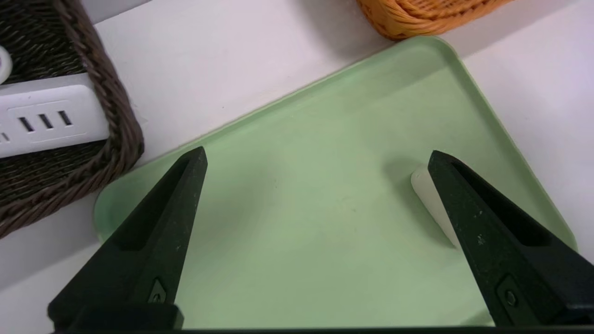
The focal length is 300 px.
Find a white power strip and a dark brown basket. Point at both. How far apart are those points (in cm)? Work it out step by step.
White power strip: at (52, 117), depth ~ 22.5 cm
Dark brown basket: at (50, 41), depth ~ 28.6 cm
Gap across the image ~ 10.0 cm
Depth gap = 28.6 - 22.5 = 6.1 cm
Total distance = sqrt(gap across the image**2 + depth gap**2) = sqrt(10.0**2 + 6.1**2) = 11.7 cm
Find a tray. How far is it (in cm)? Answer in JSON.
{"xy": [322, 252], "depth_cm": 27.5}
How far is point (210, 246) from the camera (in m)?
0.28
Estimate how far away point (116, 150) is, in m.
0.19
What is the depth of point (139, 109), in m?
0.30
